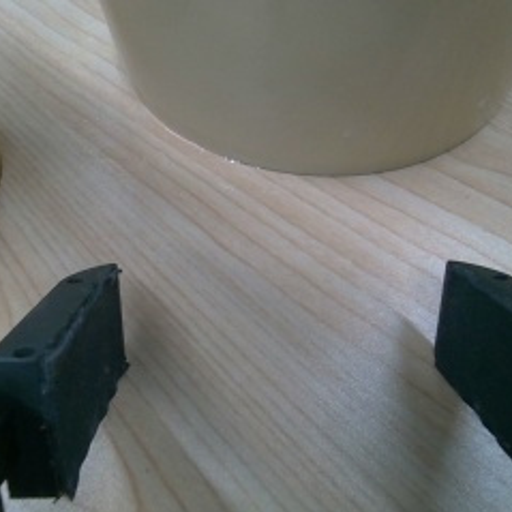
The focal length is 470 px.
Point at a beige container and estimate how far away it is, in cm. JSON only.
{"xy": [313, 86], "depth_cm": 10.6}
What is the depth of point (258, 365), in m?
0.104
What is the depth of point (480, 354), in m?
0.075
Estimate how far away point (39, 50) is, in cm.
16.0
